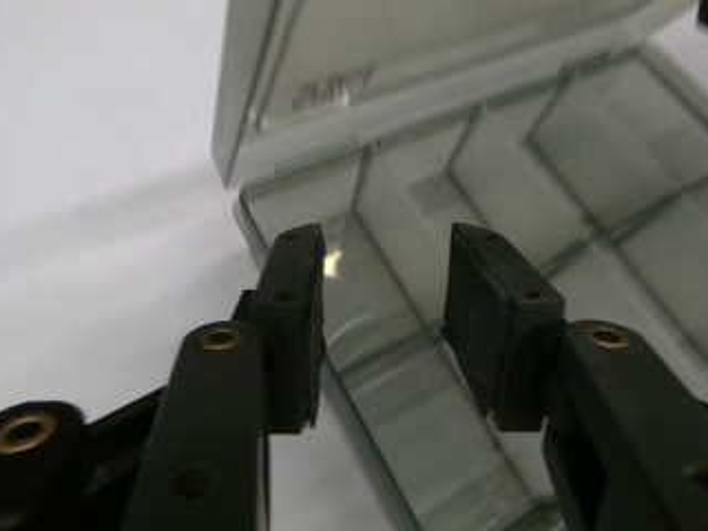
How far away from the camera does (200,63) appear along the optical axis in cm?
22.4

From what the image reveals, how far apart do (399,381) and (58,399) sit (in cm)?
11.4

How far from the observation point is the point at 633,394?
0.061m

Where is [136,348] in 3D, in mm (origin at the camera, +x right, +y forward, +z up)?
(-75, 165, -29)

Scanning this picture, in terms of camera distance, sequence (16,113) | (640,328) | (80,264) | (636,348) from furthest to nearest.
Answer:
(16,113)
(80,264)
(640,328)
(636,348)

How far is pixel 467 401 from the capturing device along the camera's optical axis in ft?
0.566

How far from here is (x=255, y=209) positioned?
0.153 m

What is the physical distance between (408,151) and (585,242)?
71 mm

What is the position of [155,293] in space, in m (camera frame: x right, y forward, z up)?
(-0.072, 0.174, -0.010)

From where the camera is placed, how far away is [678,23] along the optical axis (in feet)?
0.949

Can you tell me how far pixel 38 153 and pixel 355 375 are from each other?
15.4cm

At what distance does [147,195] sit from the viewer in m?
0.191

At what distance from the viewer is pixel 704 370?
190 millimetres

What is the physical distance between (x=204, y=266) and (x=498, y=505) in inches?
5.25

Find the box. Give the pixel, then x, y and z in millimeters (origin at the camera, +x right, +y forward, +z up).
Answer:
(574, 167), at (97, 210, 43)

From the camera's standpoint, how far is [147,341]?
16.7 cm

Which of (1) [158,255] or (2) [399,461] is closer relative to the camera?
(2) [399,461]

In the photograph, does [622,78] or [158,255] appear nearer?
[158,255]
